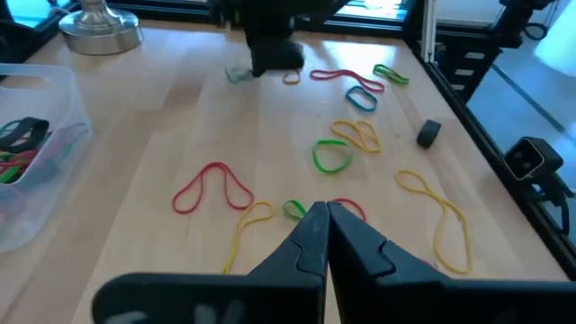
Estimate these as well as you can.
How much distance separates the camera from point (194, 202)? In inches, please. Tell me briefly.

About 12.5 inches from the camera.

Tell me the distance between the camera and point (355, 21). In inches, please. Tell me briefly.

Close to 26.8 inches.

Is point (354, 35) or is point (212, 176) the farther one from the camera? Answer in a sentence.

Point (354, 35) is the more distant one.

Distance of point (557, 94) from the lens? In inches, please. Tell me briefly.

Approximately 91.0 inches.

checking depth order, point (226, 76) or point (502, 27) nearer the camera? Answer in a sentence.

That's point (226, 76).

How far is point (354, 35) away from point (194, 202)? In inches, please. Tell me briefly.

Looks like 21.5 inches.

